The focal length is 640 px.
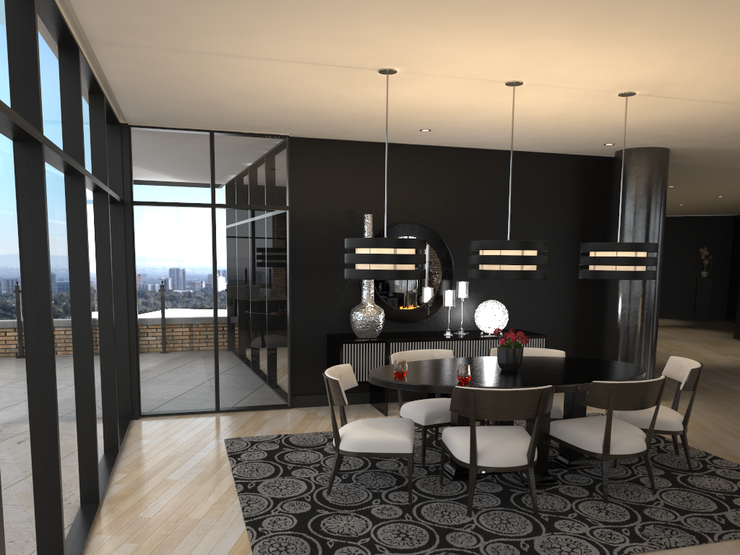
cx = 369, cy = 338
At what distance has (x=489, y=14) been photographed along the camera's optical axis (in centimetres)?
311

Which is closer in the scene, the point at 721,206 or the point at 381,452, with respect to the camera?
the point at 381,452

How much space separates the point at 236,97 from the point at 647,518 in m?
4.05

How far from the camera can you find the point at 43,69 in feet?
9.71

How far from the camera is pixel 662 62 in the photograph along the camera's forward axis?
384cm

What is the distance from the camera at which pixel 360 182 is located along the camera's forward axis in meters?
6.54

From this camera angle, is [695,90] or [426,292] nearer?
[695,90]

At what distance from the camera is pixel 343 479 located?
4451 mm

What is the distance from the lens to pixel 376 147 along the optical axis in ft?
21.5

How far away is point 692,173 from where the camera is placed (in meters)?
8.65

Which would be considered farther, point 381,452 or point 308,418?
point 308,418

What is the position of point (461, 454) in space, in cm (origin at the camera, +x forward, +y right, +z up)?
(391, 56, -71)

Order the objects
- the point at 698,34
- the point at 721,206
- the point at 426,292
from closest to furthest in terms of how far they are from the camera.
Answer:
the point at 698,34
the point at 426,292
the point at 721,206

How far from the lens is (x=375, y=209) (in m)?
6.62

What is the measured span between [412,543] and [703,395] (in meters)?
5.40

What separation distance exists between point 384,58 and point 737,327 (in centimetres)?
1171

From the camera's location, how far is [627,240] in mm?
6873

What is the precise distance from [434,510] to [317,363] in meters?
3.00

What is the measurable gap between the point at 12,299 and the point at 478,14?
2.46m

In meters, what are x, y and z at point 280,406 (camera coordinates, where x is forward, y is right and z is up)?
(6.54, -0.92, -0.70)

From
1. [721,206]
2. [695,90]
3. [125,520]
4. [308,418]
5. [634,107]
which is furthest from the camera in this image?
[721,206]

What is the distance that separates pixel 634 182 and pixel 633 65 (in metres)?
3.11

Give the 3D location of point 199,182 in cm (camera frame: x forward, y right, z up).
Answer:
(609, -163, 149)
